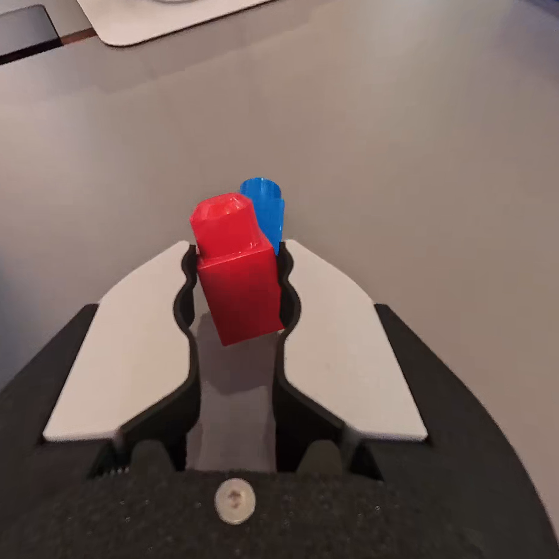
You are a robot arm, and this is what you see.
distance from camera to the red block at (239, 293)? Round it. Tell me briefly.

Looking through the camera, the red block at (239, 293) is about 13 cm away.

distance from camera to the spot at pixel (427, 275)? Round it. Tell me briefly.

Looking through the camera, the spot at pixel (427, 275) is about 20 cm away.

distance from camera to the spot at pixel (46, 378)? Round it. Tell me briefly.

Looking through the camera, the spot at pixel (46, 378) is about 7 cm away.

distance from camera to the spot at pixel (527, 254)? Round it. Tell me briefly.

Looking through the camera, the spot at pixel (527, 254) is about 21 cm away.

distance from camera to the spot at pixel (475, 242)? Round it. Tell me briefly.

Looking through the camera, the spot at pixel (475, 242) is about 21 cm away.

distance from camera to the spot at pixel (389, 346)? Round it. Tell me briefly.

Looking through the camera, the spot at pixel (389, 346) is about 8 cm away.

